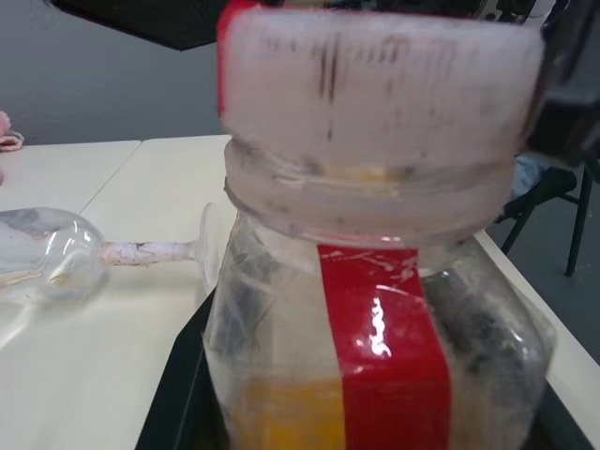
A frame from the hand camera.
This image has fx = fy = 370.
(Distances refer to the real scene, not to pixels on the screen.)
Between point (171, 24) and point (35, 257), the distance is 239 mm.
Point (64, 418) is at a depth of 195 mm.
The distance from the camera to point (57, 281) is 252 mm.
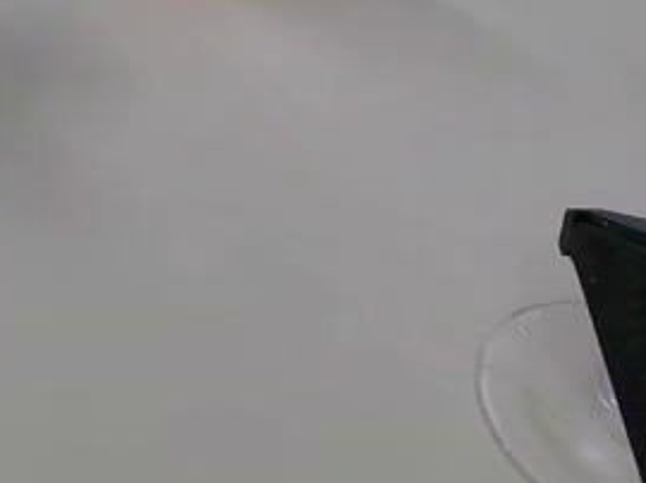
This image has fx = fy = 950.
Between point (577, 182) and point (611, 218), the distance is 201 mm.
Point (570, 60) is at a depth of 352 mm.
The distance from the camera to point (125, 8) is 331 mm.
